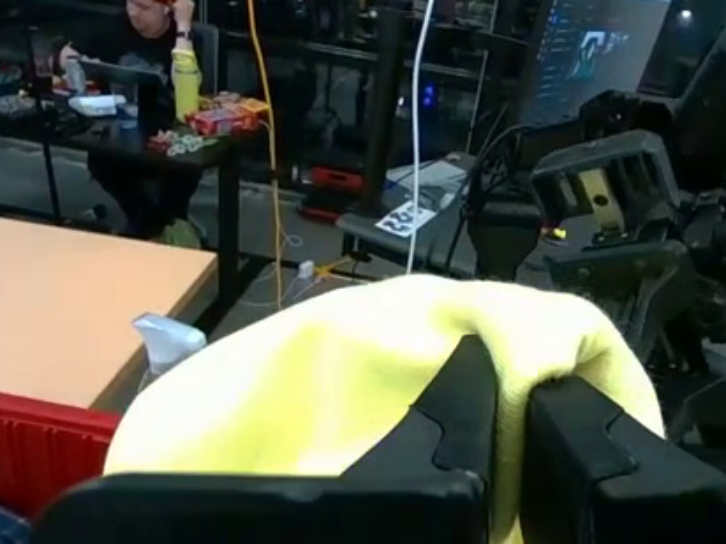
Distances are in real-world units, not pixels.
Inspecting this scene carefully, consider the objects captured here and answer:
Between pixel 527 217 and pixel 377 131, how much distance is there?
1.844ft

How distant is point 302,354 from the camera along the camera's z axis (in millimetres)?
123

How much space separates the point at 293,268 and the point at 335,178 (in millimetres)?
639

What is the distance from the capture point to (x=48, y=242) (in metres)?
1.117

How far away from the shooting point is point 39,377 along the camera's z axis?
0.809 m

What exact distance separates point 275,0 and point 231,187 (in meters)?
1.775

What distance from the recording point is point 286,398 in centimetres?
12.3

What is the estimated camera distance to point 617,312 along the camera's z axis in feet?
0.762

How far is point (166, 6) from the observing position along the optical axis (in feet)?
7.110

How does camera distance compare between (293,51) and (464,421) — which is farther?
(293,51)

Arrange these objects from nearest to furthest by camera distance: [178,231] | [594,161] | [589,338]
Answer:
[589,338], [594,161], [178,231]

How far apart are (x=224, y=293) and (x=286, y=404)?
92.75 inches

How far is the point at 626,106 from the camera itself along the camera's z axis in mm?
332

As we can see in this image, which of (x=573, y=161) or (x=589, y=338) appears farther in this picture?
(x=573, y=161)

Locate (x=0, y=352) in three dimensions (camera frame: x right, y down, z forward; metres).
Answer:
(-0.493, 0.111, 0.842)

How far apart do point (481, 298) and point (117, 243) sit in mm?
1147

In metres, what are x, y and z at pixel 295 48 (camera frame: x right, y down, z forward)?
(-0.387, -1.309, 3.373)

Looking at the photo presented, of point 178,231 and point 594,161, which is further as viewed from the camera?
point 178,231

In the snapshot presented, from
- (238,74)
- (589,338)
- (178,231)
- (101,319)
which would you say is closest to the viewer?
(589,338)

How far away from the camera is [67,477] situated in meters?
0.535

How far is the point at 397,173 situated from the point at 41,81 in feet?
4.795

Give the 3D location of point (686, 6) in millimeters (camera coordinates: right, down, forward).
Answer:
(1797, -1485, 2945)

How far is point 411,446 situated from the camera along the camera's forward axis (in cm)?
6.4
